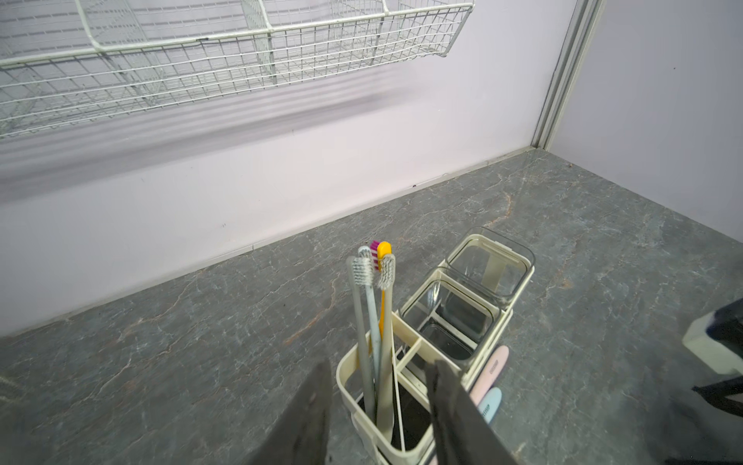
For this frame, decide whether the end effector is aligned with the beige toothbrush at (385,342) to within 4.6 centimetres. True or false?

False

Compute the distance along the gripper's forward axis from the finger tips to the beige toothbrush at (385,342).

Roughly 3.6 inches.

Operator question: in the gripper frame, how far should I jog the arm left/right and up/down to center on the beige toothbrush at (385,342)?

0.4 inches right and 3.5 inches down.

